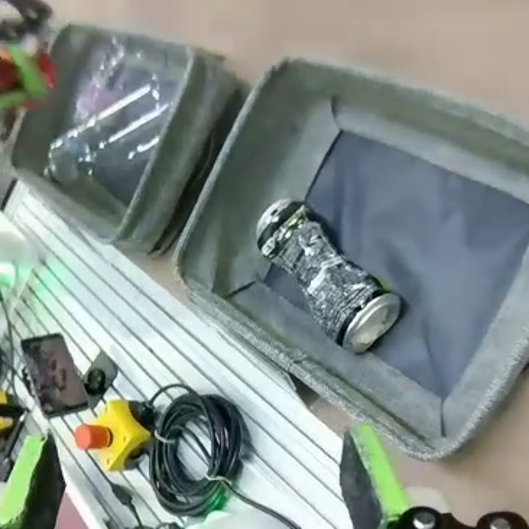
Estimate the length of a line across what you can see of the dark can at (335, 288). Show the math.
Actual size ≈ 13.8 cm
Edges: (261, 217), (383, 334)
Size in pixels = √((383 − 261)² + (334 − 217)²) = 169 px
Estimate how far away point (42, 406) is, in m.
0.734
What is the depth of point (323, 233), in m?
0.415
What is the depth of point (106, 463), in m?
0.710
